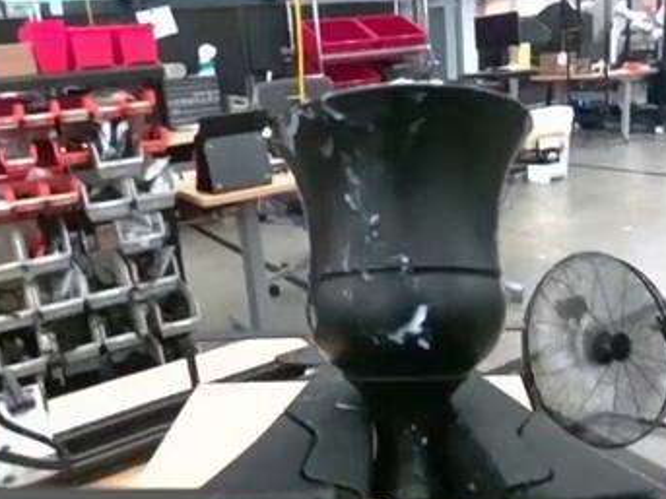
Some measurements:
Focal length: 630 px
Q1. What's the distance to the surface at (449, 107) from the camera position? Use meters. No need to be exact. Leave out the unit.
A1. 0.08

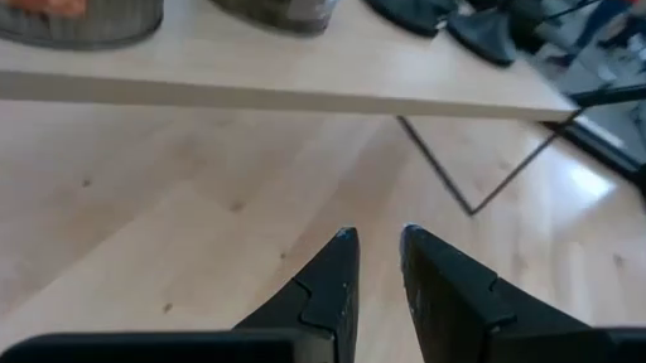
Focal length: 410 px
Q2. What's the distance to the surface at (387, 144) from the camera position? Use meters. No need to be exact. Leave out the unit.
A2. 0.44

